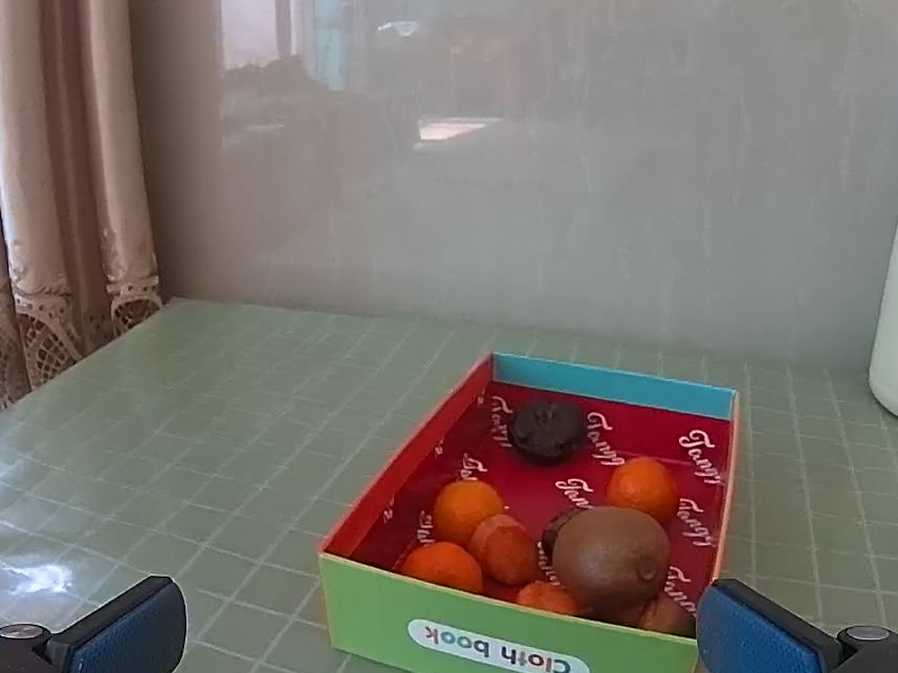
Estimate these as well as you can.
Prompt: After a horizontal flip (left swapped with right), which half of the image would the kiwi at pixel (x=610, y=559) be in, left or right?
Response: left

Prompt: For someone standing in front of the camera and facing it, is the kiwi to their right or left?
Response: left

